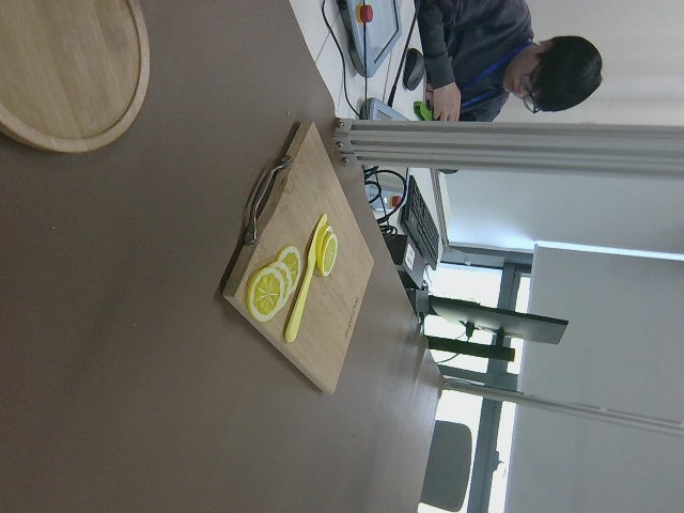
<question>From this vantage point, how far off is the point at (370, 423)?
(A) 66.1 cm
(B) 98.5 cm</question>
<answer>B</answer>
<question>Camera-to-point at (277, 460) range?
(A) 197.5 cm
(B) 112.3 cm
(C) 63.9 cm
(D) 36.3 cm</question>
<answer>C</answer>
<question>From the camera's viewpoint, is the point at (344, 361) closer in than the point at (268, 244)?
(A) Yes
(B) No</question>
<answer>B</answer>
<question>What is the distance between the camera and the point at (245, 403)?
(A) 88.2 cm
(B) 55.5 cm
(C) 21.9 cm
(D) 34.9 cm</question>
<answer>B</answer>
<question>How far is the point at (408, 383) from where the picture was taken?
(A) 123.8 cm
(B) 211.9 cm</question>
<answer>A</answer>
<question>How far does the camera sit from the point at (284, 131)?
(A) 32.0 cm
(B) 56.5 cm</question>
<answer>B</answer>
